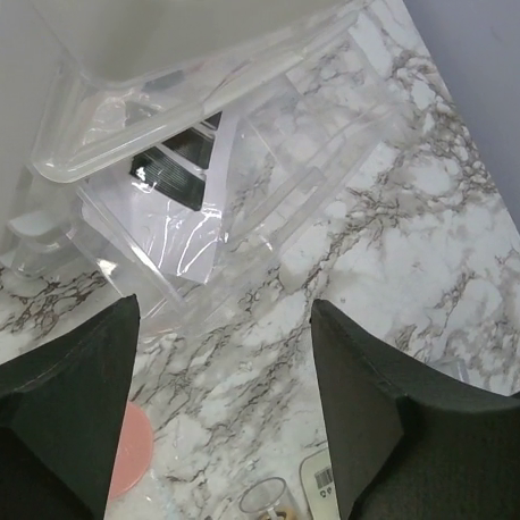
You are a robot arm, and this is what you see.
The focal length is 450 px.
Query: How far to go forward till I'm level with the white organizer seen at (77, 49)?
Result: Estimated 1.7 cm.
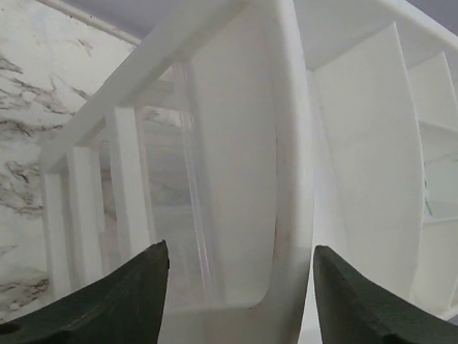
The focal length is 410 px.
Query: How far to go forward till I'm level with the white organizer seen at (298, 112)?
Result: Estimated 2.1 cm.
